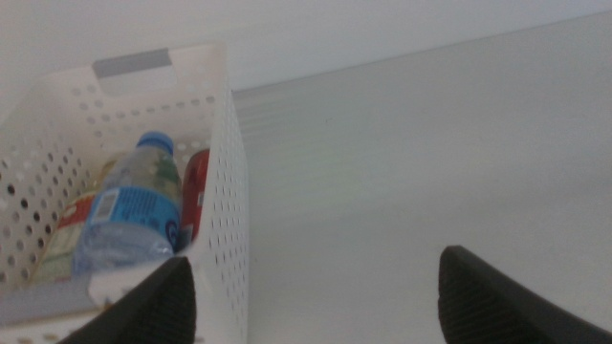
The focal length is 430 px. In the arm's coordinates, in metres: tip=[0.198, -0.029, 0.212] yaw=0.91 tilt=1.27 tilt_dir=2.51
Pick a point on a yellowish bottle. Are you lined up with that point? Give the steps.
Yellowish bottle: pixel (67, 239)
Spot straight below the gripper: below the image
Error right in the image ≈ -0.201 m
Error up in the image ≈ 0.154 m
Image right, in the arm's axes = (cos(yaw), sin(yaw)) = (cos(0.91), sin(0.91)) = (0.614, 0.790)
Image up, in the arm's axes = (-sin(yaw), cos(yaw)) = (-0.790, 0.614)
Move = error right * image right + error up * image up = -0.201 * (0.614, 0.790) + 0.154 * (-0.790, 0.614) = (-0.245, -0.064) m
Target = tip + move = (0.198, -0.029) + (-0.245, -0.064) = (-0.047, -0.093) m
Length of the move = sqrt((-0.245)^2 + (-0.064)^2) = 0.253 m
Lined up (within 0.02 m)? 0.253 >= 0.02, so no
